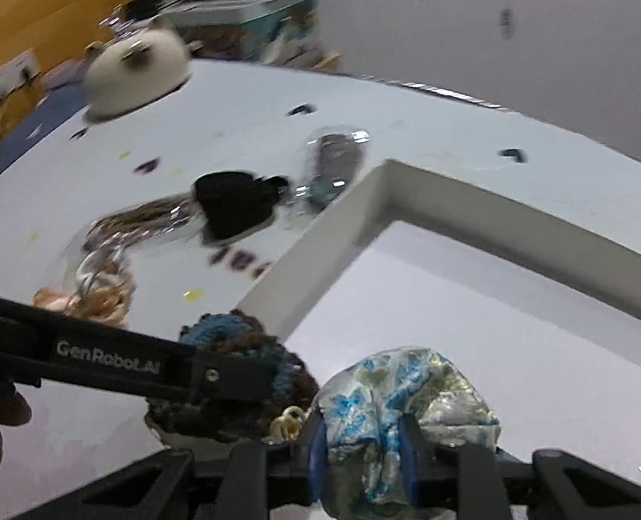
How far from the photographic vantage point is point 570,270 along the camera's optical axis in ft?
1.007

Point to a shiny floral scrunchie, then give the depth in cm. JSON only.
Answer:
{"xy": [404, 395], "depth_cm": 12.7}

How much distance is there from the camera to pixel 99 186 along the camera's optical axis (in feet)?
1.596

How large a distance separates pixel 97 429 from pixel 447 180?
322 mm

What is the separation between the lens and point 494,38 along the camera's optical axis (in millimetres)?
976

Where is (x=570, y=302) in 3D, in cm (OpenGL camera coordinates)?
(18.8, -2.8, -29.7)

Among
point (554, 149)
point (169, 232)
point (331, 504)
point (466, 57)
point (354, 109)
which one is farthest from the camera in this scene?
point (466, 57)

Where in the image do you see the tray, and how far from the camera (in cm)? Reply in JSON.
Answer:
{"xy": [536, 233], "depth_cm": 31.1}

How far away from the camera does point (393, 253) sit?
1.154 ft

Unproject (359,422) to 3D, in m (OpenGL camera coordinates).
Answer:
(0.011, -0.048, -0.125)

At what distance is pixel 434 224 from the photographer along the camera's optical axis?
365mm

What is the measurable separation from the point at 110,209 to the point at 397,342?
340 millimetres

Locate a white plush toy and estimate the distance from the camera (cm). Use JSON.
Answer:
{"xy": [134, 65], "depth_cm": 58.0}

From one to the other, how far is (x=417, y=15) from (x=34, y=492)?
1241 mm

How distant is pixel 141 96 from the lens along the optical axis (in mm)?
613

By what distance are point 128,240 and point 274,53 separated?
914mm

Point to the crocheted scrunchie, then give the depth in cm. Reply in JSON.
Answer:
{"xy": [236, 338], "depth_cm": 21.7}

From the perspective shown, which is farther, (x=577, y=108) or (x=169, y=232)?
(x=577, y=108)

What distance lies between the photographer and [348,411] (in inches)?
5.03

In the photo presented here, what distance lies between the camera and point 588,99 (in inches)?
36.34

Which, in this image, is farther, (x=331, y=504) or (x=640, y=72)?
(x=640, y=72)
